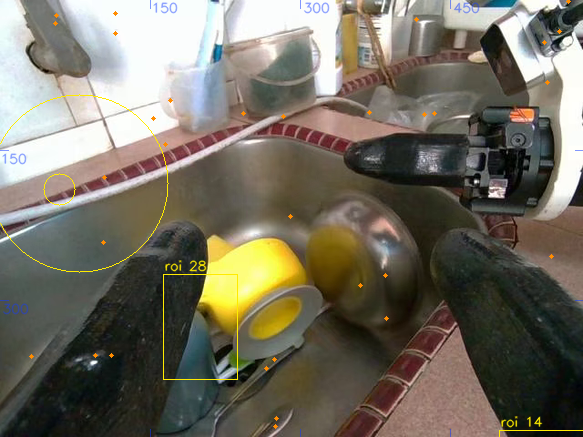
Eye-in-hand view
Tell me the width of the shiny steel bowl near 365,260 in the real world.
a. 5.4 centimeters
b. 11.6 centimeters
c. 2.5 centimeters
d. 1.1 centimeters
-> b. 11.6 centimeters
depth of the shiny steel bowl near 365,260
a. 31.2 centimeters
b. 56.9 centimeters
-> a. 31.2 centimeters
